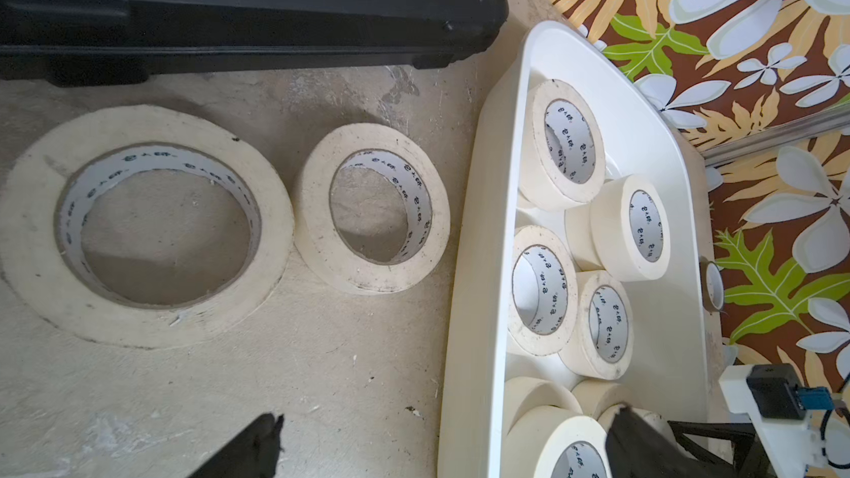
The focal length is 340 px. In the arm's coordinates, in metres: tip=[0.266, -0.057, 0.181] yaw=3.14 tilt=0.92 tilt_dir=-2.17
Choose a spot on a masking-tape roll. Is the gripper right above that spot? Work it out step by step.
Masking-tape roll: pixel (115, 142)
Going straight down, the gripper lands at: (301, 374)
Offset right in the picture ≈ -0.106 m
Offset up in the picture ≈ 0.110 m
Picture right, in the arm's axes = (cos(yaw), sin(yaw)) = (cos(3.14), sin(3.14)) = (-1.000, 0.002)
Picture up, in the arm's axes = (-sin(yaw), cos(yaw)) = (-0.002, -1.000)
Move = offset right × picture right + offset up × picture up = -0.106 × (-1.000, 0.002) + 0.110 × (-0.002, -1.000) = (0.106, -0.110) m
New position = tip + move = (0.266, -0.057) + (0.106, -0.110) = (0.372, -0.167) m
Distance to move = √(0.106² + (-0.110)²) = 0.153 m
Lined up (within 0.02 m)? 0.153 ≥ 0.02, so no
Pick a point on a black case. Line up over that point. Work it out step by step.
Black case: pixel (81, 11)
Going straight down, the gripper lands at: (301, 374)
Offset right in the picture ≈ -0.119 m
Offset up in the picture ≈ 0.149 m
Picture right, in the arm's axes = (cos(yaw), sin(yaw)) = (cos(3.14), sin(3.14)) = (-1.000, 0.002)
Picture up, in the arm's axes = (-sin(yaw), cos(yaw)) = (-0.002, -1.000)
Move = offset right × picture right + offset up × picture up = -0.119 × (-1.000, 0.002) + 0.149 × (-0.002, -1.000) = (0.119, -0.149) m
New position = tip + move = (0.266, -0.057) + (0.119, -0.149) = (0.385, -0.206) m
Distance to move = √(0.119² + (-0.149)²) = 0.191 m
Already lined up (within 0.02 m)? 0.191 ≥ 0.02, so no
